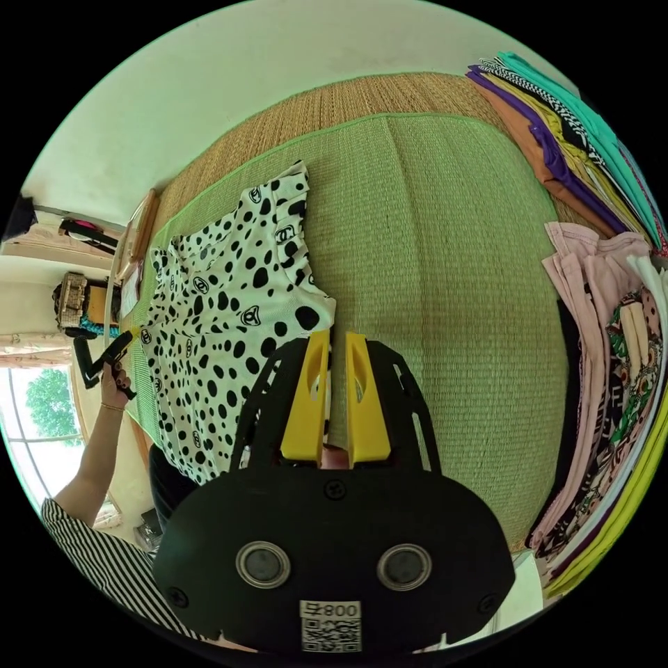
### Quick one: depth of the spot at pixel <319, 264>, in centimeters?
Roughly 21 cm

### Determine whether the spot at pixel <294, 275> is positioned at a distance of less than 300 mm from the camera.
Yes

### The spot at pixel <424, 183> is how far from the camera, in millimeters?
Roughly 168 mm

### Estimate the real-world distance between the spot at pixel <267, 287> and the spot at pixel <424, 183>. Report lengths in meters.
Roughly 0.23 m

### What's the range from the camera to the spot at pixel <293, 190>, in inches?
Roughly 8 in

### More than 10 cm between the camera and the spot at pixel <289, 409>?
No

